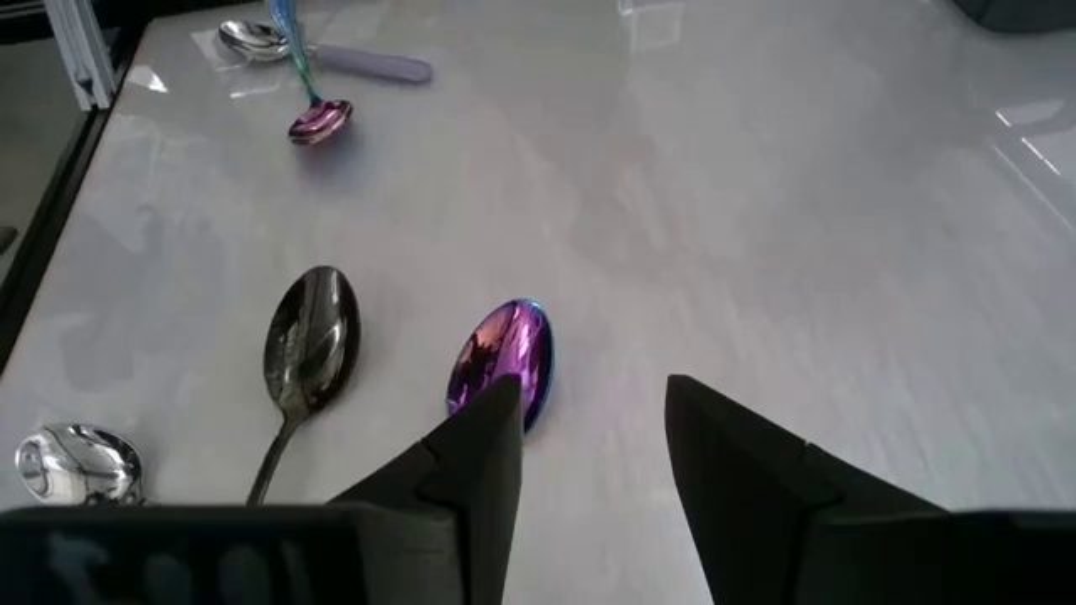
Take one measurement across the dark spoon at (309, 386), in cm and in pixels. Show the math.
Actual size ≈ 3.2 cm
Endpoints: (266, 382), (339, 390)
Apparent size = √((339 − 266)² + (390 − 382)²) = 73 px
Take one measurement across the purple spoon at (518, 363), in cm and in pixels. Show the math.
Actual size ≈ 4.0 cm
Endpoints: (460, 350), (552, 371)
Apparent size = √((552 − 460)² + (371 − 350)²) = 94 px
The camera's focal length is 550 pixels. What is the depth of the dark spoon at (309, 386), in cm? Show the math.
Distance = focal length × actual size / apparent size = 550 × 3.2 / 73 = 24.1 cm
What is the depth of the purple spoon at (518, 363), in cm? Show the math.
Distance = focal length × actual size / apparent size = 550 × 4.0 / 94 = 23.4 cm
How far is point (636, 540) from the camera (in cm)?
20.5
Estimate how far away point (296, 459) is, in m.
0.232
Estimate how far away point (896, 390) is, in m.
0.228
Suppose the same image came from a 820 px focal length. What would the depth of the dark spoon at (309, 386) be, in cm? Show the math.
Distance = focal length × actual size / apparent size = 820 × 3.2 / 73 = 35.9 cm
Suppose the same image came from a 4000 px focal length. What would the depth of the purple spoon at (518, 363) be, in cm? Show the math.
Distance = focal length × actual size / apparent size = 4000 × 4.0 / 94 = 170.2 cm
